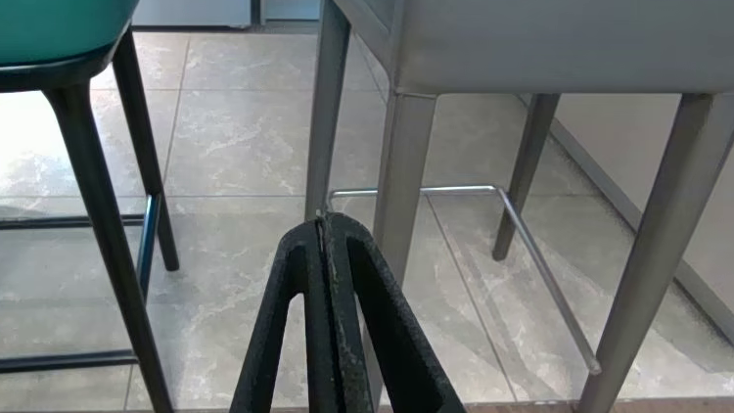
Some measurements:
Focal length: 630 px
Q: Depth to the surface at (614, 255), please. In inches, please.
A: 55.9 in
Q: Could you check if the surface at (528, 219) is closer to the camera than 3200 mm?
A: yes
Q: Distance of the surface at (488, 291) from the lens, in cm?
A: 127.2 cm
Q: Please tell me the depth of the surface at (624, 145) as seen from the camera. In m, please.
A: 1.447 m
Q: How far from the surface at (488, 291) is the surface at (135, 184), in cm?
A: 83.9 cm
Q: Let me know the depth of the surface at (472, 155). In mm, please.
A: 1747 mm
